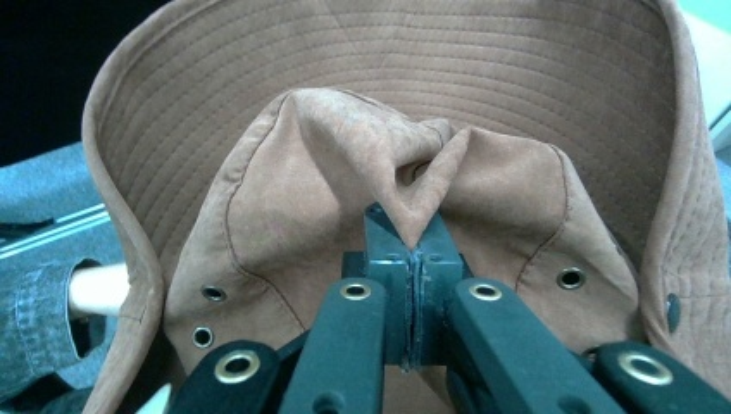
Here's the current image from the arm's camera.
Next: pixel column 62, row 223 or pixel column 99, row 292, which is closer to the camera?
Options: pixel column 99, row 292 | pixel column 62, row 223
pixel column 99, row 292
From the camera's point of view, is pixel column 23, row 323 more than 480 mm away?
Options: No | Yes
No
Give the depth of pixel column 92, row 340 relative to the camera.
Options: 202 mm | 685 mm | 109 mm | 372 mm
372 mm
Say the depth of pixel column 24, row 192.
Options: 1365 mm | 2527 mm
1365 mm
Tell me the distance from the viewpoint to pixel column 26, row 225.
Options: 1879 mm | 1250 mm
1250 mm
